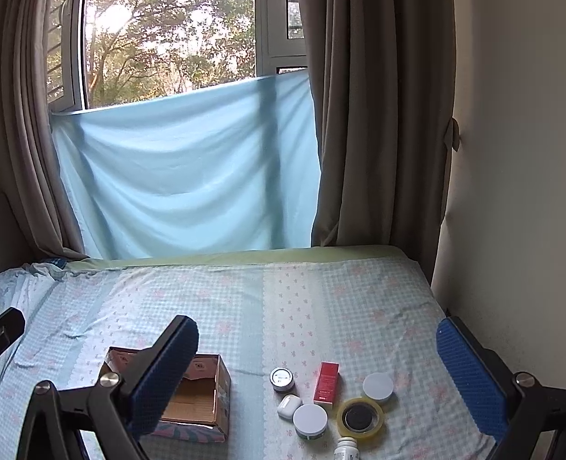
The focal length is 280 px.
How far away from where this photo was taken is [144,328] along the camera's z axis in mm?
733

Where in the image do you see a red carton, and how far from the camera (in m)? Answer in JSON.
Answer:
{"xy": [327, 384], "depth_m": 0.528}

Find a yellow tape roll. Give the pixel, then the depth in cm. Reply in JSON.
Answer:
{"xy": [360, 418], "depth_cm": 44.8}

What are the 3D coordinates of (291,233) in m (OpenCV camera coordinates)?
(0.036, 0.015, 1.237)

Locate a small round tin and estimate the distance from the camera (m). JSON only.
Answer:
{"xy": [282, 378], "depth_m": 0.559}

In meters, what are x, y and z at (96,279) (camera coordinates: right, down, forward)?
(-0.763, 0.189, 0.944)

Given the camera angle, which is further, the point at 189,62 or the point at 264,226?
the point at 264,226

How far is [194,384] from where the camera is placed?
22.73 inches

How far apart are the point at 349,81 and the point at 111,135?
993 millimetres

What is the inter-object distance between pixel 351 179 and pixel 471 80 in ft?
1.830

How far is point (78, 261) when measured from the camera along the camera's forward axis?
3.543 ft

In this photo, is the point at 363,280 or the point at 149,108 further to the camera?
the point at 149,108

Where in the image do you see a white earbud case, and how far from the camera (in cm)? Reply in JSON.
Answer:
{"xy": [289, 407], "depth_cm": 51.1}

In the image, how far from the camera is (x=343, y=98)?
791mm

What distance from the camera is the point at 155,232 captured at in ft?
3.996

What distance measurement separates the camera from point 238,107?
99.4cm

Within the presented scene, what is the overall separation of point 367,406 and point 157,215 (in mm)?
1113

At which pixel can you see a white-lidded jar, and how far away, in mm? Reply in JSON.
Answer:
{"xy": [311, 419], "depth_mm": 460}

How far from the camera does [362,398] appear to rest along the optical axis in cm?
48.6

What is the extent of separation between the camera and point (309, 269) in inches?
35.85

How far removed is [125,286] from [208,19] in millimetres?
1061

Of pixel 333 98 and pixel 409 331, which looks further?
pixel 333 98

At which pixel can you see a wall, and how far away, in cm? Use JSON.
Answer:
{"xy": [545, 200], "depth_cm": 44.5}
